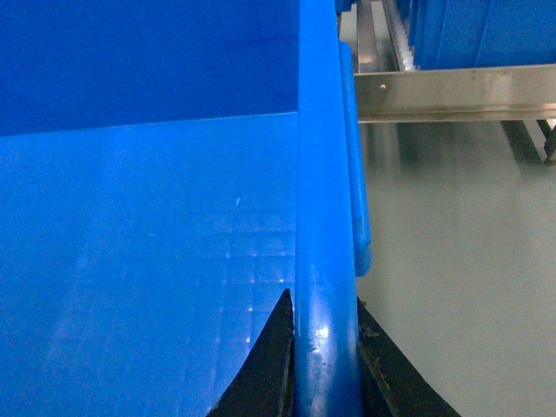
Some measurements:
[INFO] estimated 3D distance, point 426,47 to point 267,19: 0.421 m
[INFO] point 301,121 z distance from camera: 0.116 m
[INFO] distance from camera to point 125,77: 0.285 m
[INFO] 3D distance between point 125,77 and point 160,234: 0.133 m
